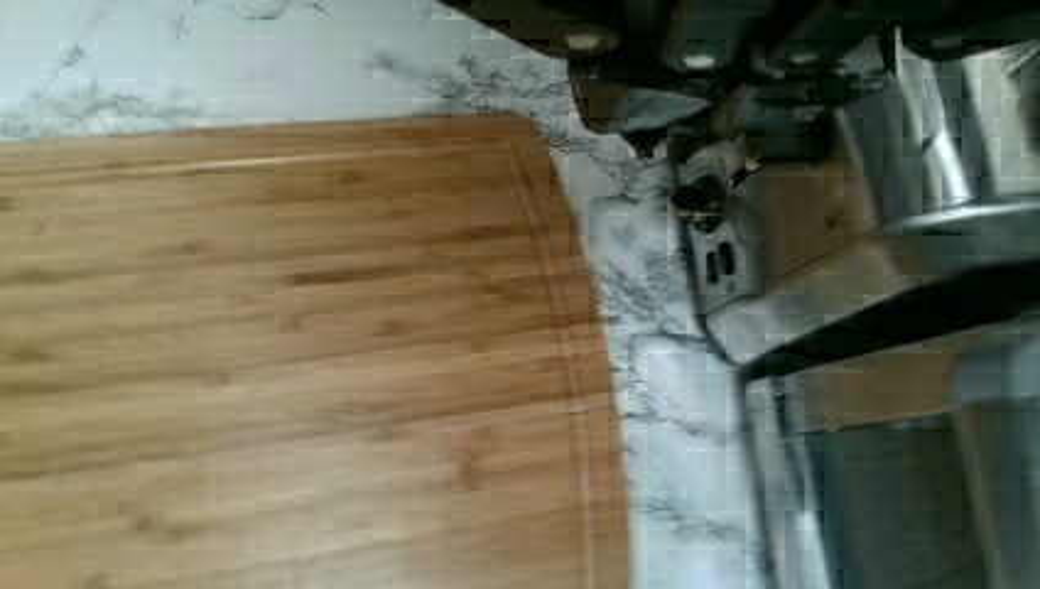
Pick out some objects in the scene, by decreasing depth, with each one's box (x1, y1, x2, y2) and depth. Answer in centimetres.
- wooden cutting board: [0, 118, 628, 589]; 36.3 cm
- stainless steel toaster: [687, 52, 1040, 366]; 26.5 cm

